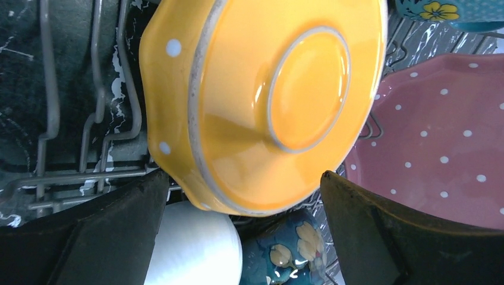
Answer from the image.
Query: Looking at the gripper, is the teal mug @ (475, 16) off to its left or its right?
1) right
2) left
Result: 1
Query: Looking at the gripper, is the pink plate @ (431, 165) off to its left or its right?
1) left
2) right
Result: 2
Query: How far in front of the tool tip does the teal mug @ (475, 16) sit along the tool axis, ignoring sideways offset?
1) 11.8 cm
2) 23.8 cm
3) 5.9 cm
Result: 1
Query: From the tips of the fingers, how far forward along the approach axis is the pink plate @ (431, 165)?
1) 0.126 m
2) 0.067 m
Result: 2
